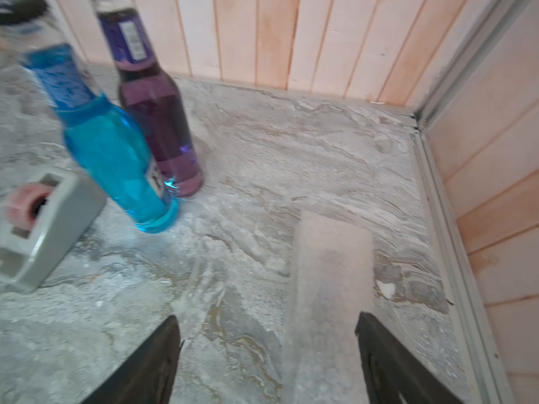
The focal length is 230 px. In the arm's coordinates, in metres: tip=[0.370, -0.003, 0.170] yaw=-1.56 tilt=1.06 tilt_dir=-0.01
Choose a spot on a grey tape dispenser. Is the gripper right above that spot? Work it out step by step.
Grey tape dispenser: at (38, 228)
Spot straight below the gripper: (264, 349)
Gap right in the picture: about -0.237 m
Gap up in the picture: about 0.094 m
Picture right, in the arm's axes = (cos(yaw), sin(yaw)) = (cos(-1.56), sin(-1.56)) = (0.011, -1.000)
Picture up, in the arm's axes = (-sin(yaw), cos(yaw)) = (1.000, 0.011)
Move = gap right * picture right + gap up * picture up = -0.237 * (0.011, -1.000) + 0.094 * (1.000, 0.011) = (0.091, 0.238) m
Goal = tip + move = (0.370, -0.003) + (0.091, 0.238) = (0.461, 0.235) m
Length of the move = sqrt(0.091^2 + 0.238^2) = 0.255 m
Lined up (within 0.02 m)? 0.255 >= 0.02, so no
